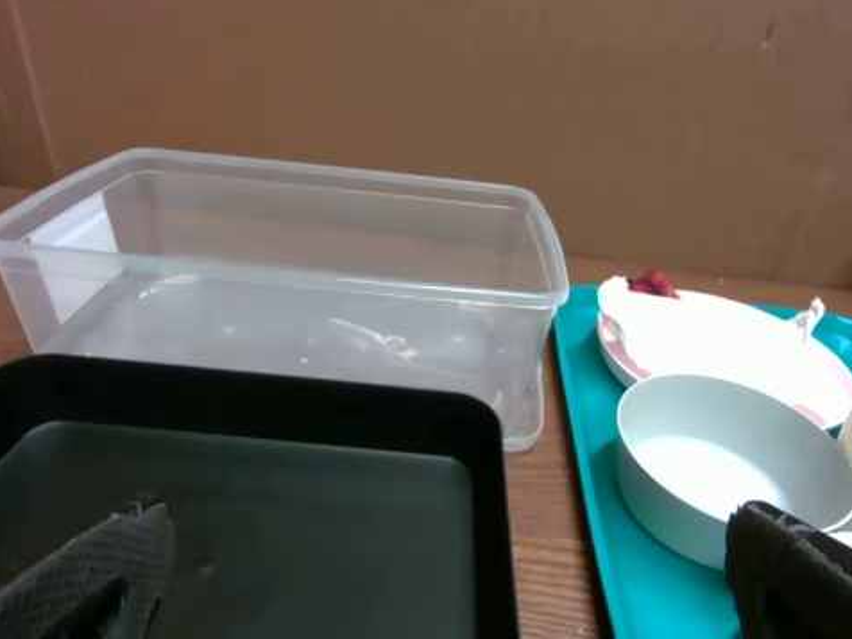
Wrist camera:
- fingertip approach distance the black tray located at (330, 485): 17 centimetres.
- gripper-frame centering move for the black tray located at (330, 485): 7 centimetres left, then 15 centimetres down.
